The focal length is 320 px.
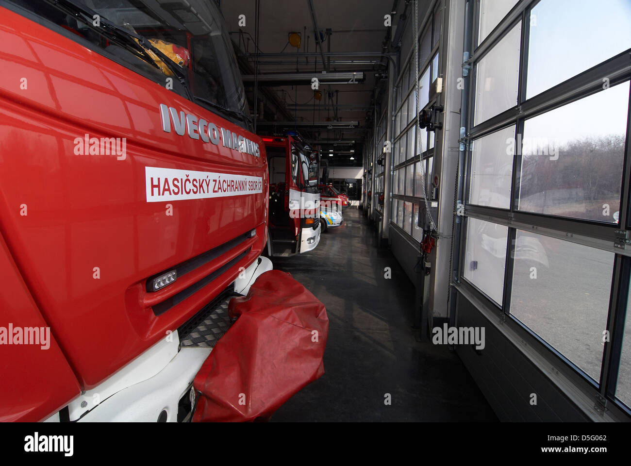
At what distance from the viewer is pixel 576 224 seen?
5.28ft

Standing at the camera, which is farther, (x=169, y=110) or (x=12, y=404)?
(x=169, y=110)

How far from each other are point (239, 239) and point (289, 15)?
22.6 feet

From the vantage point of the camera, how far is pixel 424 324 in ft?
11.0

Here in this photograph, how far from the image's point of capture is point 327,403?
238 cm

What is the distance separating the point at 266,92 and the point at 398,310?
9.40 metres

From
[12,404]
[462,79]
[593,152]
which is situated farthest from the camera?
[462,79]

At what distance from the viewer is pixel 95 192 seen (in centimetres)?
89

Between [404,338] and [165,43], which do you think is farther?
[404,338]

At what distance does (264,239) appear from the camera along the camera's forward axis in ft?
8.55

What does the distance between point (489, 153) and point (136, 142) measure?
106 inches

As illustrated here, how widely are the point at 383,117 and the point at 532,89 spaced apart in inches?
369

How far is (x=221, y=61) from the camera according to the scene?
84.7 inches

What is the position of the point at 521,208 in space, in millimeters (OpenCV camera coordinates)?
(1405, -168, 2170)

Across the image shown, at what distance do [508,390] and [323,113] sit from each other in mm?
15948

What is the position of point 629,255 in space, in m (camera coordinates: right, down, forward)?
(1.29, 0.09, 1.31)

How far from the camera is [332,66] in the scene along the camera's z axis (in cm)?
995

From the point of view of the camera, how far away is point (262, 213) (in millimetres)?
2580

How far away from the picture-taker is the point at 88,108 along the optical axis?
877mm

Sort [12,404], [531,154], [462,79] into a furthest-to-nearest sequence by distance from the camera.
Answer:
[462,79], [531,154], [12,404]

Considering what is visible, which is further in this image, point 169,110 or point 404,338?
point 404,338

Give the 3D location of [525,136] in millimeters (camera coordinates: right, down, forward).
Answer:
(1414, -649, 2139)

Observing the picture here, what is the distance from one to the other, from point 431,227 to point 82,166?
322cm
